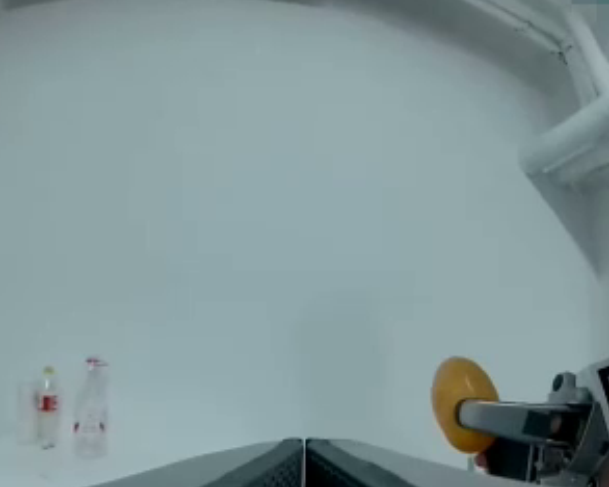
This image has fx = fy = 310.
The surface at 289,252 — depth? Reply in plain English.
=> I'd estimate 40.7 inches.
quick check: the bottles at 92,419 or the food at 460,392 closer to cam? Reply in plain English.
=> The nearer one is the food.
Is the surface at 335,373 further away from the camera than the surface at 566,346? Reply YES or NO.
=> NO
